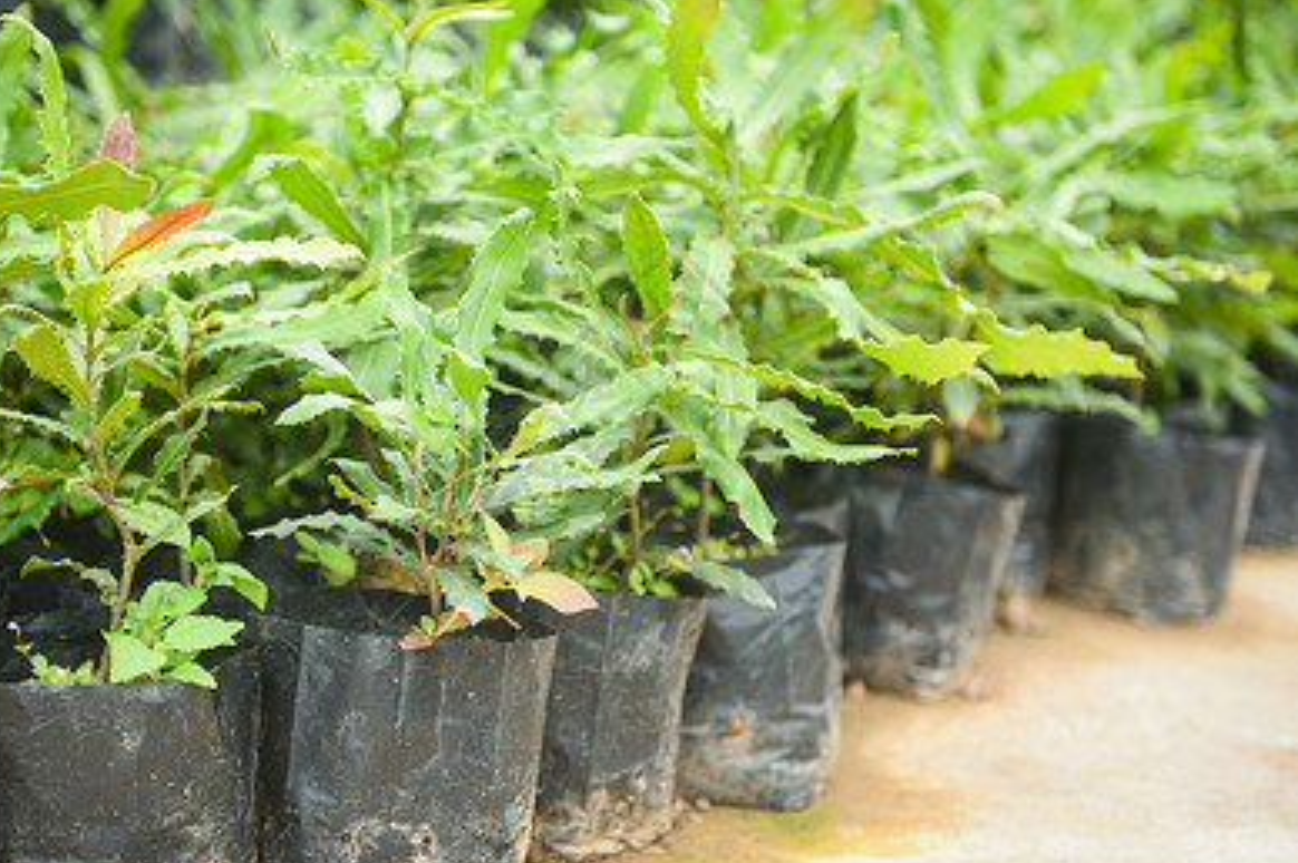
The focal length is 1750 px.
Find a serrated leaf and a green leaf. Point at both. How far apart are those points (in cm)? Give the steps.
Serrated leaf: pixel (694, 38), depth ≈ 88.6 cm
Green leaf: pixel (255, 255), depth ≈ 77.5 cm
Offset in the image plane ≈ 23.7 cm
Depth offset = 88.6 - 77.5 = 11.1 cm
Straight-line distance = √(offset in the image plane² + depth offset²) = √(23.7² + 11.1²) = 26.2 cm
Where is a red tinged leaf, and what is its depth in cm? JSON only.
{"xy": [158, 229], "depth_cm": 75.9}
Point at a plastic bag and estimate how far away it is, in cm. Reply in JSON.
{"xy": [767, 684], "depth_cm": 100.0}
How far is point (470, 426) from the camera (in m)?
0.791
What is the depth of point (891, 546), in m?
1.184
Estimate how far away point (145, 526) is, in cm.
78.7
